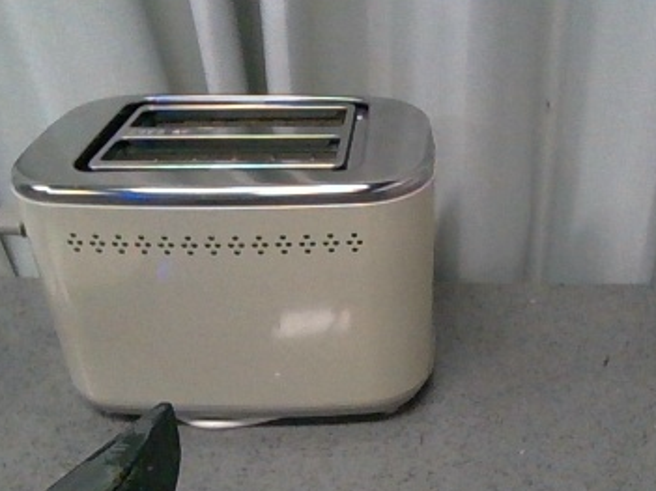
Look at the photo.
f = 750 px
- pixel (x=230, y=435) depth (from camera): 509 millimetres
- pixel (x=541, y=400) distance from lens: 514 millimetres
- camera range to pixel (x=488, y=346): 573 millimetres
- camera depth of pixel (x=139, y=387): 500 millimetres
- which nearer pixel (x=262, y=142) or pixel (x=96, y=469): Pixel (x=96, y=469)
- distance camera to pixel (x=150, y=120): 521 millimetres
